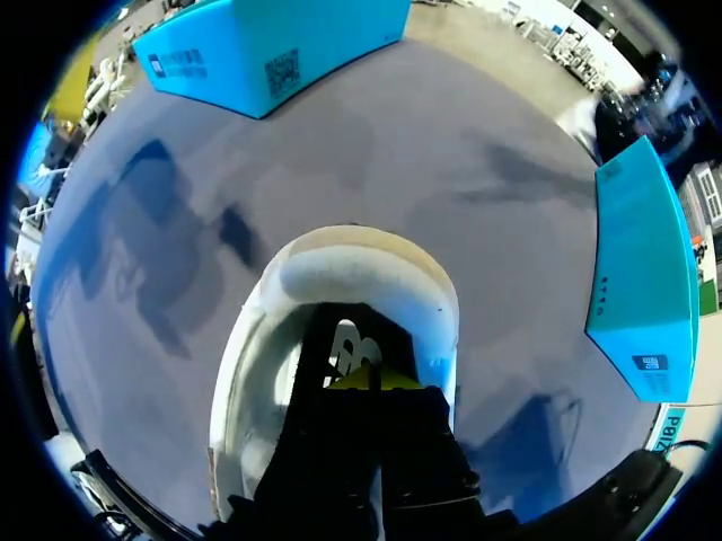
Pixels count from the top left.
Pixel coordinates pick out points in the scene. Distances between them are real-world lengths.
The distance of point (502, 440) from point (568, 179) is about 32.4 cm.
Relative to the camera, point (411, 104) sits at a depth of 20.6 cm.
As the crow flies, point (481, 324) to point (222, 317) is 19.2 cm.
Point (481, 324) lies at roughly 16.8 cm from the camera.
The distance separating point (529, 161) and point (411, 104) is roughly 15.4 cm.
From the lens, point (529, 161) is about 21.6 cm away.
